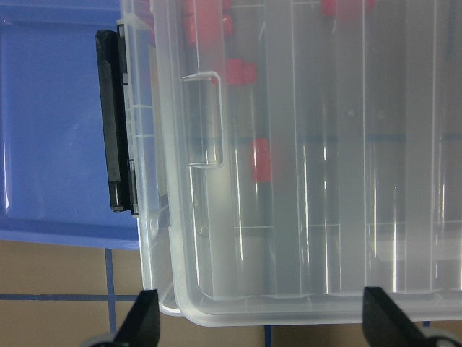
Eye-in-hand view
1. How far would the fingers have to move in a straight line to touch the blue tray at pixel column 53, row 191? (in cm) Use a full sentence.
The gap from the gripper tips to the blue tray at pixel column 53, row 191 is around 43.1 centimetres.
